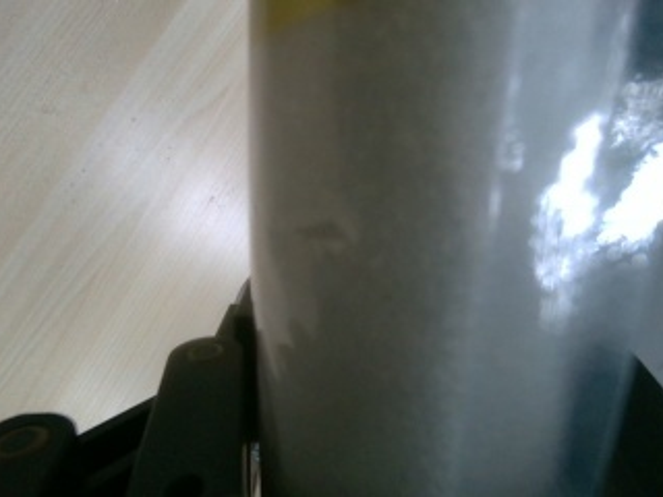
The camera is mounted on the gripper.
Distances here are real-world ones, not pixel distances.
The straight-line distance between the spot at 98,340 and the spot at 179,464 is 27.9 cm.
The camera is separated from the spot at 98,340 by 29.5 cm.
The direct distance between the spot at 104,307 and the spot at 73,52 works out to 16.2 cm.
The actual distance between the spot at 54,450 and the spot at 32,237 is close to 18.0 cm.
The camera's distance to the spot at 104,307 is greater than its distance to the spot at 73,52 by 10.7 cm.
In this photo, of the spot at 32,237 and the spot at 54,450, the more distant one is the spot at 32,237.
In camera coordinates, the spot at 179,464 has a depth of 5.4 cm.
